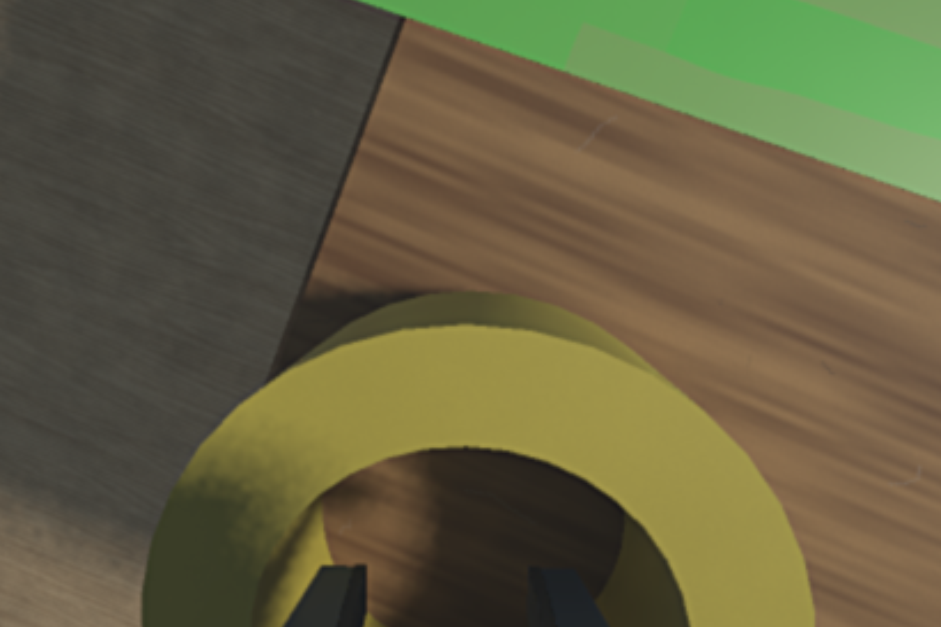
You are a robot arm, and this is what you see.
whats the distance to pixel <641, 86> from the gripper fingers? approximately 111 mm
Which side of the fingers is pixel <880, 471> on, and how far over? 102 mm to the right
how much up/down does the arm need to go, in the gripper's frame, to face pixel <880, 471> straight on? 9 mm up
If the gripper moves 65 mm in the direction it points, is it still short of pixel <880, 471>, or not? no
